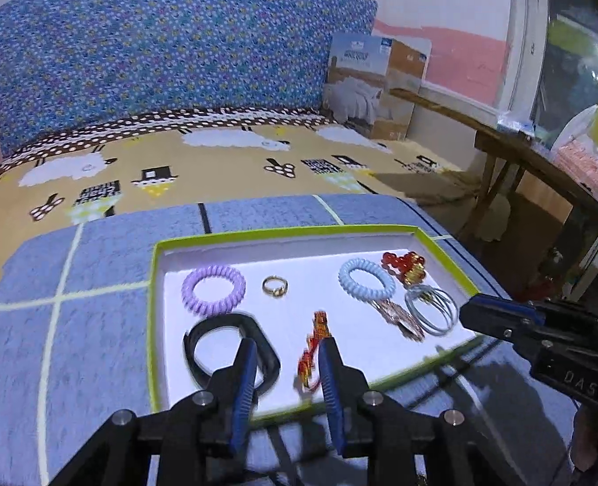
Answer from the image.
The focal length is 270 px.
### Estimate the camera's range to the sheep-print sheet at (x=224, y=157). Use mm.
About 677 mm

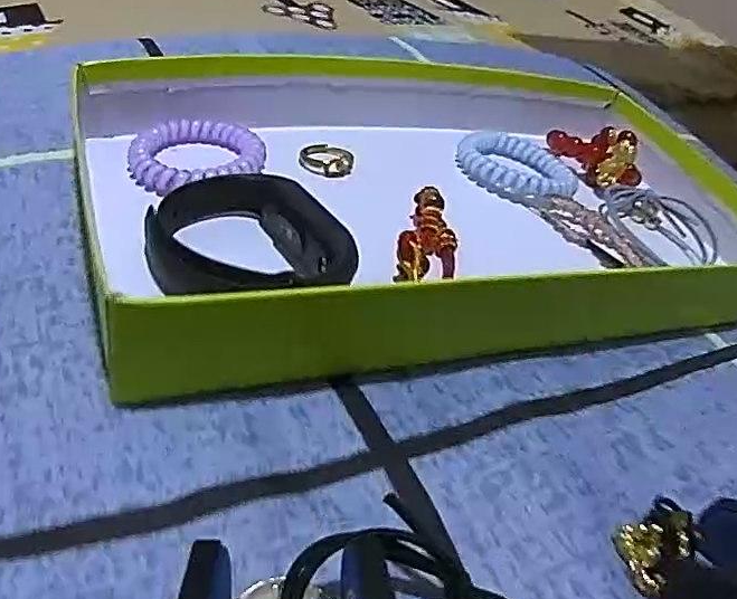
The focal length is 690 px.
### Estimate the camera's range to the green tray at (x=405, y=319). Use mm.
About 176 mm

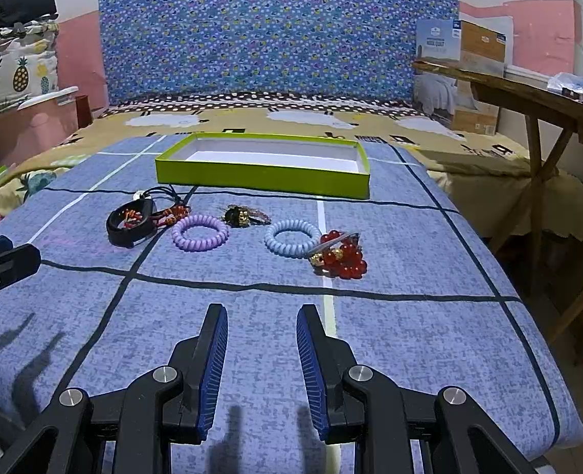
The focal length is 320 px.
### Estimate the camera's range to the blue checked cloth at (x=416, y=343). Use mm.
About 192 mm

